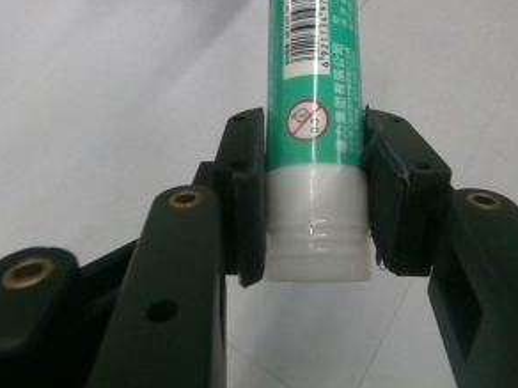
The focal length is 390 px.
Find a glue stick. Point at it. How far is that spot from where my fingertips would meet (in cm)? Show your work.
Where the fingertips would meet: at (304, 162), depth ≈ 10.8 cm
Glue stick: at (316, 206), depth ≈ 7.7 cm
Ahead = object depth − fingertip depth = 7.7 − 10.8 = -3.1 cm
Right of the fingertips ≈ 0.1 cm
Down from the fingertips ≈ 1.0 cm
Total distance = √(ahead² + right² + down²) = √((-3.1)² + 0.1² + 1.0²) = 3.3 cm
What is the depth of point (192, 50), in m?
0.199
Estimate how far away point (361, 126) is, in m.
0.087
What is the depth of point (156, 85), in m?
0.190
